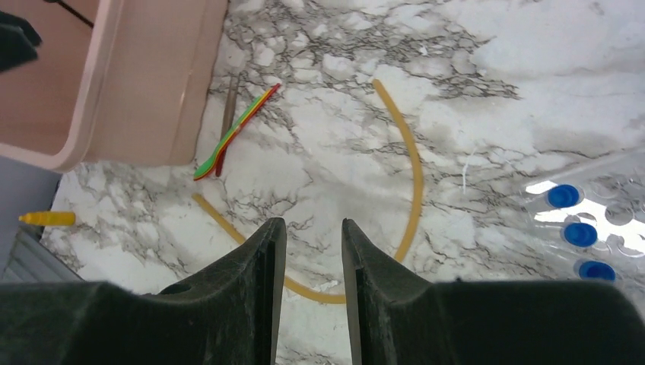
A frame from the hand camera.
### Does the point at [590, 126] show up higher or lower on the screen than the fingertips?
higher

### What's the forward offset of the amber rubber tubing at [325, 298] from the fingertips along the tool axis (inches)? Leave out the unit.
1.4

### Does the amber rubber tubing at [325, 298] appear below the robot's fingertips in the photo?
yes

